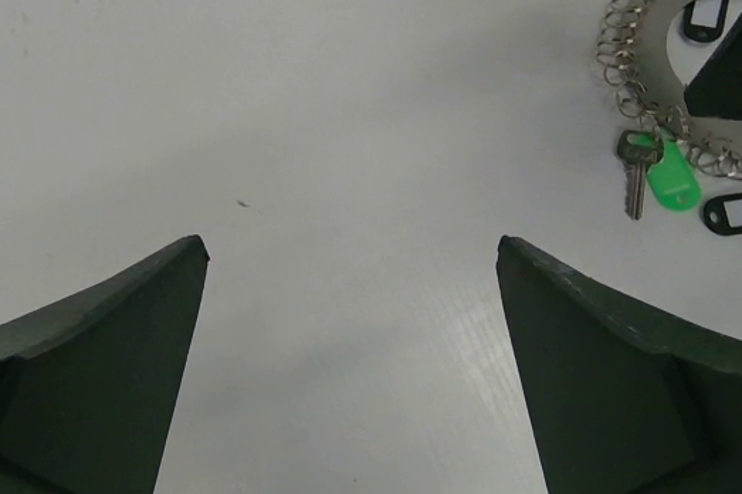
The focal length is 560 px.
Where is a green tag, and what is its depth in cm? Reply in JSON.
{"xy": [671, 179], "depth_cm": 30.2}
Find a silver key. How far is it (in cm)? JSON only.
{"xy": [640, 148], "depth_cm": 31.0}
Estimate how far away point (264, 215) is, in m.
0.311
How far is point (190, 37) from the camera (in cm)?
35.2
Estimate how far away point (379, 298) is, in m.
0.293
